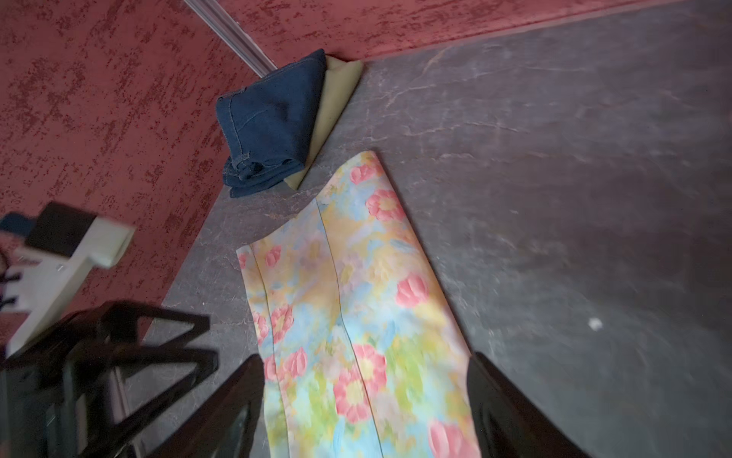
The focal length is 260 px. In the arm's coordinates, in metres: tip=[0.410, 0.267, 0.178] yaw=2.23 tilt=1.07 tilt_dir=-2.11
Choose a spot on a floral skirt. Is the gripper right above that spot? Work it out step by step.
Floral skirt: pixel (357, 297)
Spot straight below the gripper: (470, 373)
Gap right in the image: about -0.098 m
Gap up in the image: about 0.066 m
Image right, in the arm's axes = (cos(yaw), sin(yaw)) = (cos(2.23), sin(2.23)) = (-0.612, 0.790)
Image up, in the arm's axes = (-sin(yaw), cos(yaw)) = (-0.790, -0.612)
Move = gap right * image right + gap up * image up = -0.098 * (-0.612, 0.790) + 0.066 * (-0.790, -0.612) = (0.008, -0.118) m
Goal = tip + move = (0.410, 0.267) + (0.008, -0.118) = (0.418, 0.149) m
Distance to move = sqrt(0.008^2 + (-0.118)^2) = 0.118 m
Lined up (within 0.02 m)? 0.118 >= 0.02, so no
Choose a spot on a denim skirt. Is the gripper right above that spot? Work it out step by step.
Denim skirt: pixel (269, 118)
Spot straight below the gripper: (470, 373)
Gap right in the image: about -0.235 m
Gap up in the image: about 0.344 m
Image right, in the arm's axes = (cos(yaw), sin(yaw)) = (cos(2.23), sin(2.23)) = (-0.612, 0.790)
Image up, in the arm's axes = (-sin(yaw), cos(yaw)) = (-0.790, -0.612)
Move = gap right * image right + gap up * image up = -0.235 * (-0.612, 0.790) + 0.344 * (-0.790, -0.612) = (-0.128, -0.396) m
Goal = tip + move = (0.410, 0.267) + (-0.128, -0.396) = (0.282, -0.129) m
Distance to move = sqrt((-0.128)^2 + (-0.396)^2) = 0.416 m
Lined up (within 0.02 m)? 0.416 >= 0.02, so no
